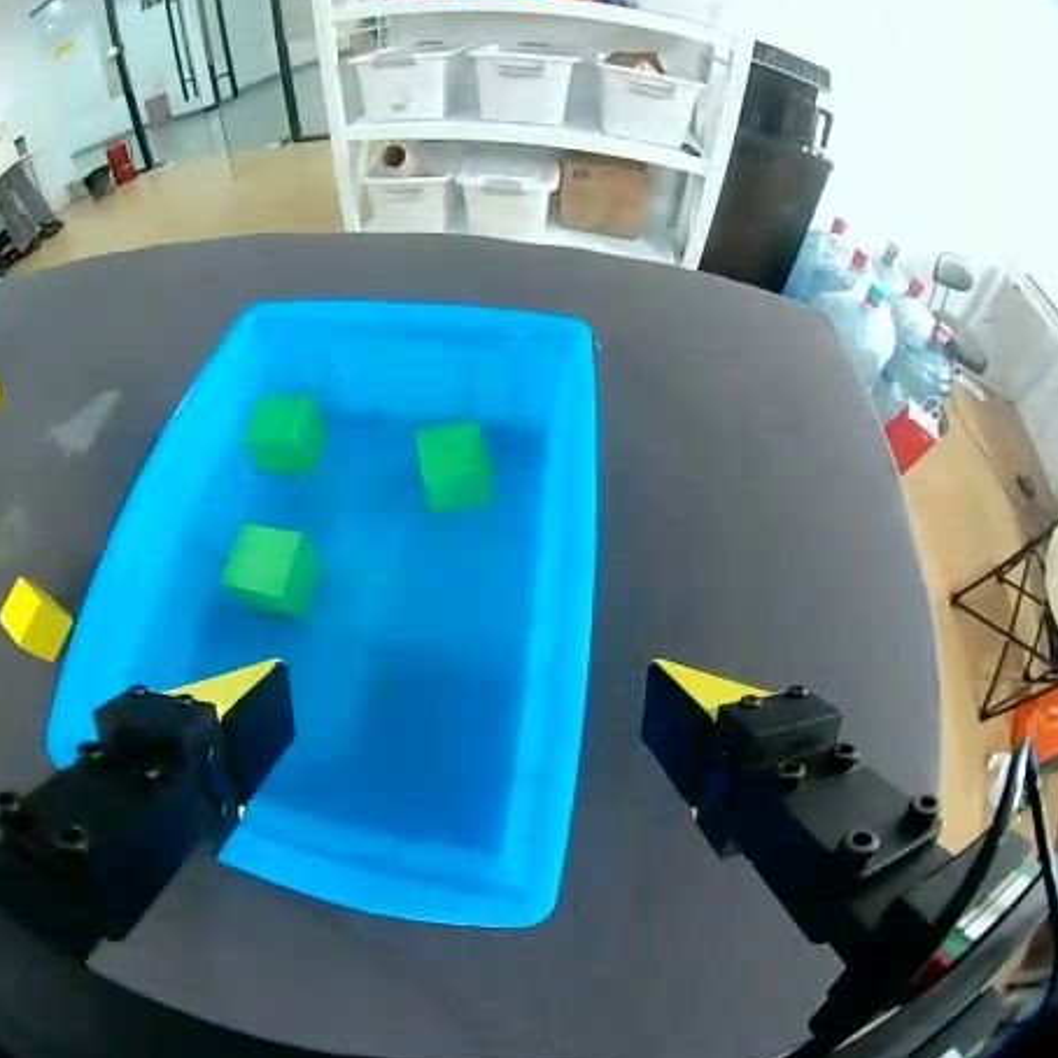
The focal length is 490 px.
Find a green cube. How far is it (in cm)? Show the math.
Pixel: (453, 453)
Endpoints: (449, 424), (463, 507)
Size in the image = √((463 − 449)² + (507 − 424)²) = 84 px
True size ≈ 3.8 cm
Depth = focal length × true size / size in the image = 490 × 3.8 / 84 = 22.2 cm
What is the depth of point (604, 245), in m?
1.385
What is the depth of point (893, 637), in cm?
19.8
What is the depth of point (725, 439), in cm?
26.6
